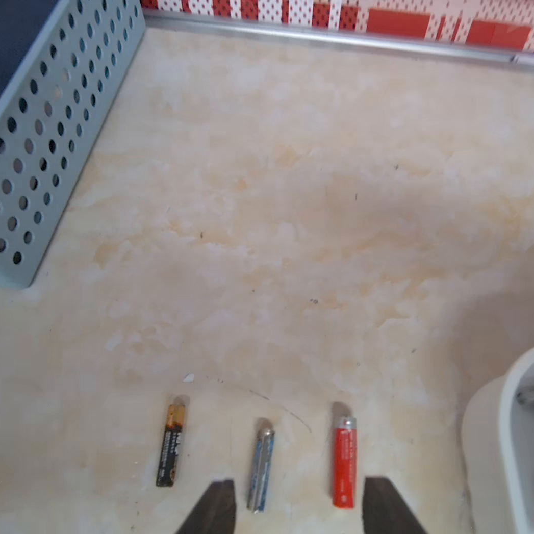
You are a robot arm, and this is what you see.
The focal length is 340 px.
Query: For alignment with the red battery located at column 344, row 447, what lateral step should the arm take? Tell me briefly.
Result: Something like 3.0 centimeters right.
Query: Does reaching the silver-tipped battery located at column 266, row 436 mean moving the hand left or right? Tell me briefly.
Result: From what I can see, left.
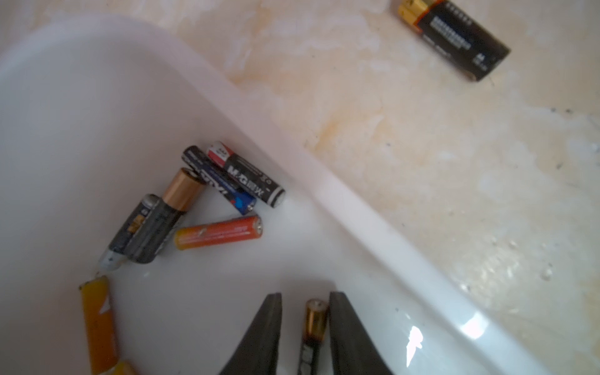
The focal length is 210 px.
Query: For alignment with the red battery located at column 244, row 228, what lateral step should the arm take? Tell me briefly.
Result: Something like 2.5 centimeters left.
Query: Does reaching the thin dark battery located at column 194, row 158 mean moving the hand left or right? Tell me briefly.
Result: From what I can see, left.
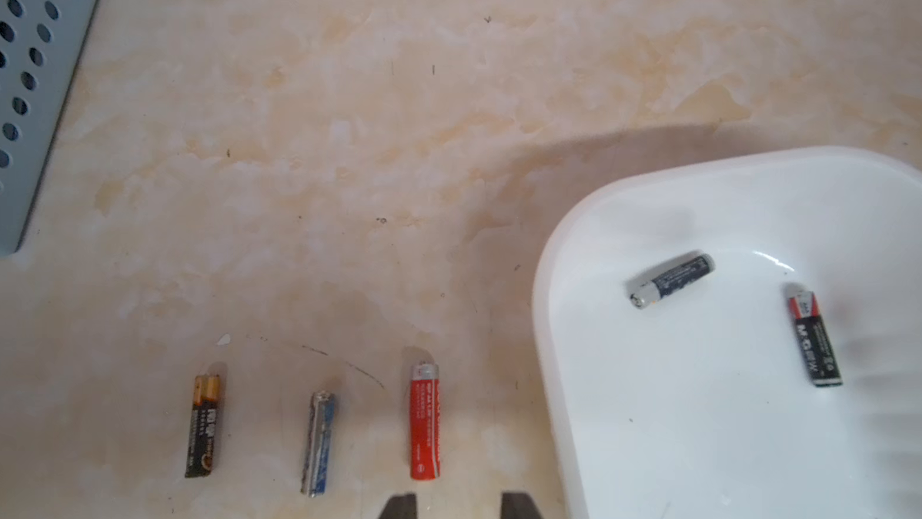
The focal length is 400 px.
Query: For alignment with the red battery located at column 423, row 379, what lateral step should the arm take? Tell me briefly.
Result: Something like 1.3 centimeters left.
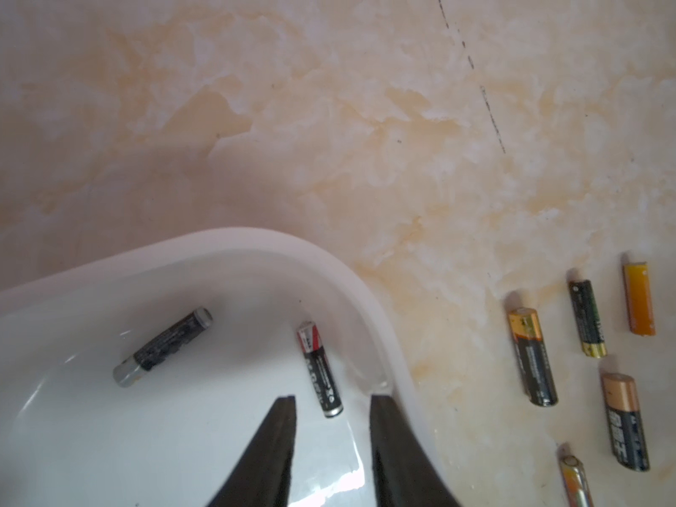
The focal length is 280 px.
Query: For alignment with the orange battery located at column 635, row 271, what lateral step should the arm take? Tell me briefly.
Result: Something like 19.8 centimeters right.
